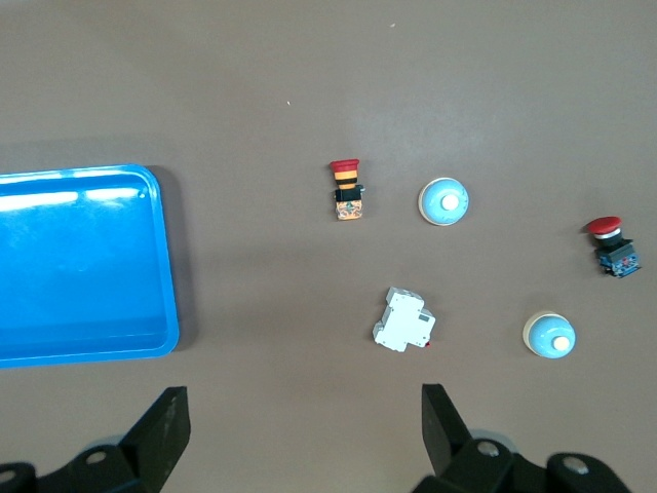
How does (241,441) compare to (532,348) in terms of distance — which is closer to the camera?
(532,348)

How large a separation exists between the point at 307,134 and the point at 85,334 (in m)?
0.43

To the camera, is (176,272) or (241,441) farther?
(241,441)

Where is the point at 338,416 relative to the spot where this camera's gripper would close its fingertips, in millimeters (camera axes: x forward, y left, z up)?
(430, -22, -192)

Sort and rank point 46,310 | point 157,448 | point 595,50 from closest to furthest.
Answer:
point 157,448 → point 595,50 → point 46,310

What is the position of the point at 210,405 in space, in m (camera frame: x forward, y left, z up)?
(0.593, 0.180, -0.236)

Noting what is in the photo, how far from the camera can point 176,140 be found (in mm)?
536

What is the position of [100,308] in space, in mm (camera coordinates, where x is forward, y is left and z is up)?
(570, 333, -87)

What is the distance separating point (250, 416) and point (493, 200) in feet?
1.54

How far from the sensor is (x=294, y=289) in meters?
0.56

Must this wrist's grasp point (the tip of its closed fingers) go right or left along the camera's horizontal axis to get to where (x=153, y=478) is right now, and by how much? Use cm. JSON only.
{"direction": "left", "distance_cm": 4.3}

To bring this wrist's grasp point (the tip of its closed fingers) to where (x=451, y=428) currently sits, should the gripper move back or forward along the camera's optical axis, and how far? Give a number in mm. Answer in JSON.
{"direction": "back", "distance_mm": 48}

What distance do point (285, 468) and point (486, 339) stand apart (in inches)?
14.23

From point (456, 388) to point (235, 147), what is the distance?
0.47m

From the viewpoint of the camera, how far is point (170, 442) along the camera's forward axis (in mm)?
132

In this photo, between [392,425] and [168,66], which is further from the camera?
[392,425]

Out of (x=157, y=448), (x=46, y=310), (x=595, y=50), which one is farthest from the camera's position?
(x=46, y=310)

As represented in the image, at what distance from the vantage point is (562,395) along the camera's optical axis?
584 mm

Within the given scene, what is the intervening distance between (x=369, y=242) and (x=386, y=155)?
0.397ft

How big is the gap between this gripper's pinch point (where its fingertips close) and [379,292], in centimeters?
40.8

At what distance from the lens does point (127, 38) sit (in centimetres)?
51.7

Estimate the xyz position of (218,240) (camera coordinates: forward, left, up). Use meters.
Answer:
(0.556, 0.157, 0.010)

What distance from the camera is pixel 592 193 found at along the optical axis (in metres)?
0.54

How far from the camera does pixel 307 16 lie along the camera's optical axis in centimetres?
51.0

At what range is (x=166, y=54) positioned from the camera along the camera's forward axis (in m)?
0.52

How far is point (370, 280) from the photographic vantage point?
1.844ft

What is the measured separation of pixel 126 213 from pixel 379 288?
14.46 inches
